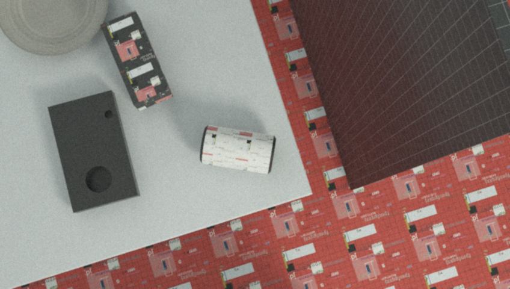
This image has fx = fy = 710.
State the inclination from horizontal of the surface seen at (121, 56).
0 deg
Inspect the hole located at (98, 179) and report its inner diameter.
45mm
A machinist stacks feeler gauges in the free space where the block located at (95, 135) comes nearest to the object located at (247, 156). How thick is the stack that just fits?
117mm
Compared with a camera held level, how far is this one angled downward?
83 deg
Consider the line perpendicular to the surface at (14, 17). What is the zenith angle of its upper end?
27 deg
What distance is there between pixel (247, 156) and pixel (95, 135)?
265mm
